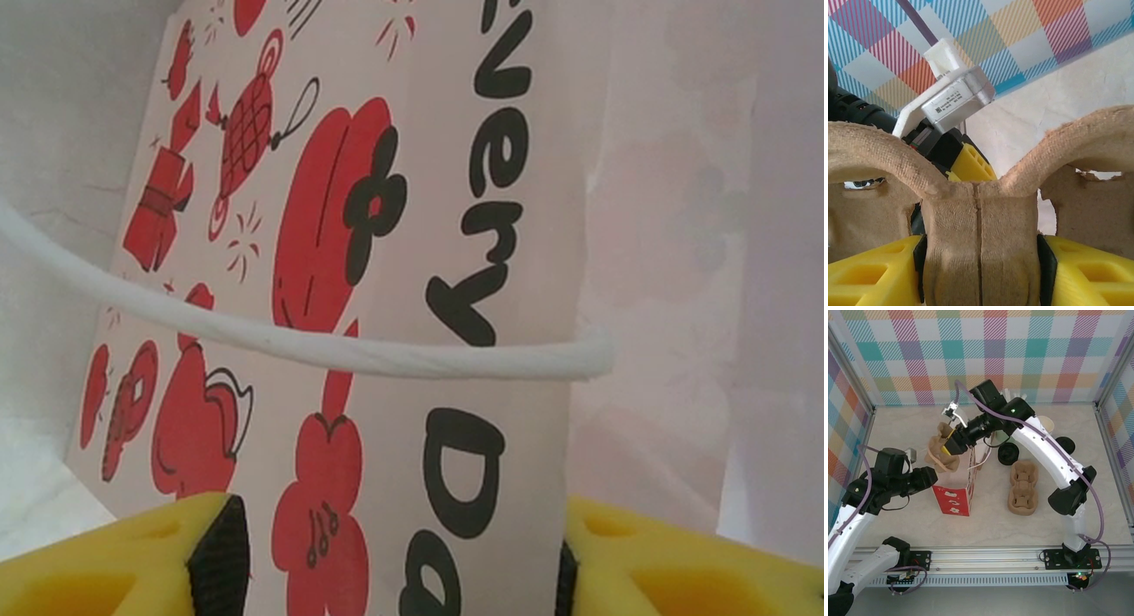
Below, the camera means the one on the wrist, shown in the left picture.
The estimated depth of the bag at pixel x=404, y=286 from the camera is 10.3 cm.
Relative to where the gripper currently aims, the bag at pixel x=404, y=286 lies 0.3 cm to the right and 2.5 cm up.
